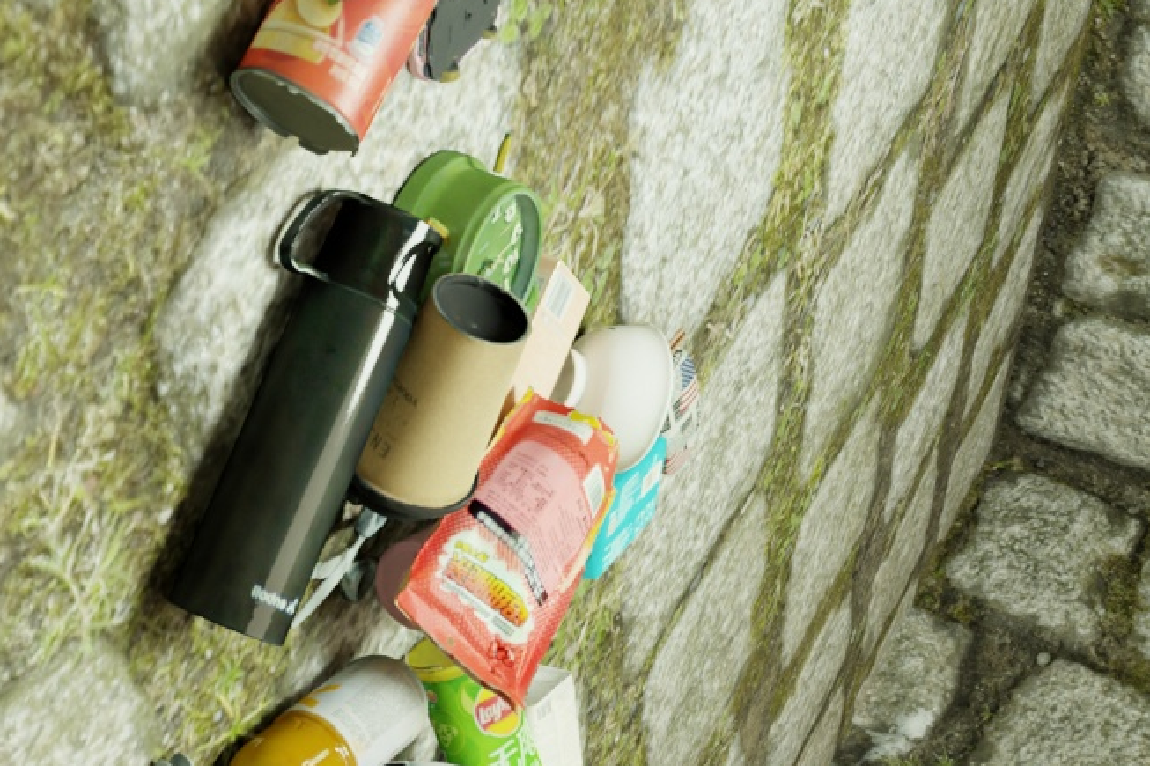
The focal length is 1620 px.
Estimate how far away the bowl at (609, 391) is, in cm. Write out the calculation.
Opposite edges: (616, 325), (616, 469)
True size parallel to the image plane ≈ 11.0 cm
Size in pixels = 469 − 325 = 144 px
Depth = focal length × true size ÷ size in pixels = 1620 × 11.0 ÷ 144 = 123.8 cm
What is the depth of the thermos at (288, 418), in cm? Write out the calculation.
Opposite edges: (371, 196), (227, 628)
True size parallel to the image plane ≈ 24.7 cm
Size in pixels = √((371 − 227)² + (628 − 196)²) = 455 px
Depth = focal length × true size ÷ size in pixels = 1620 × 24.7 ÷ 455 = 87.9 cm
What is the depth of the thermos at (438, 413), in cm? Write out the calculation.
Opposite edges: (491, 281), (399, 517)
True size parallel to the image plane ≈ 14.8 cm
Size in pixels = √((491 − 399)² + (517 − 281)²) = 253 px
Depth = focal length × true size ÷ size in pixels = 1620 × 14.8 ÷ 253 = 94.8 cm
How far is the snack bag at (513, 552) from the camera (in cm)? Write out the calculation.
Opposite edges: (610, 431), (439, 650)
True size parallel to the image plane ≈ 18.6 cm
Size in pixels = √((610 − 439)² + (650 − 431)²) = 278 px
Depth = focal length × true size ÷ size in pixels = 1620 × 18.6 ÷ 278 = 108.4 cm
